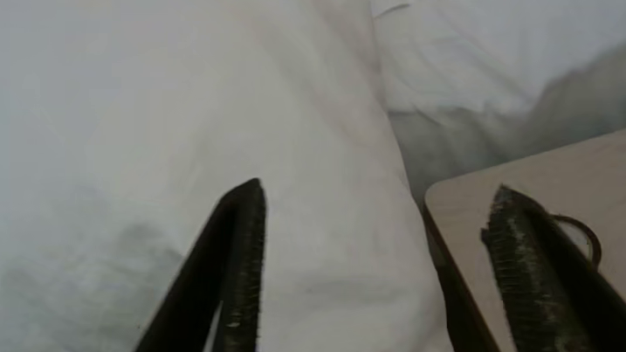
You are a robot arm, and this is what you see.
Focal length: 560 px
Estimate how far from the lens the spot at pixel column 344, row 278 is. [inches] about 12.0 inches
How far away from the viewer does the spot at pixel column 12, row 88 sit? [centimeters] about 36.7 centimeters
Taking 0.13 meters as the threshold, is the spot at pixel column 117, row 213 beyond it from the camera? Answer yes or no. yes
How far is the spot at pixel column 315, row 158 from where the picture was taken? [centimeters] about 33.0 centimeters
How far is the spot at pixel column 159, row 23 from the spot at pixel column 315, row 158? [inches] about 5.4 inches
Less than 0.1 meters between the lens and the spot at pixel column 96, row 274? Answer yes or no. no
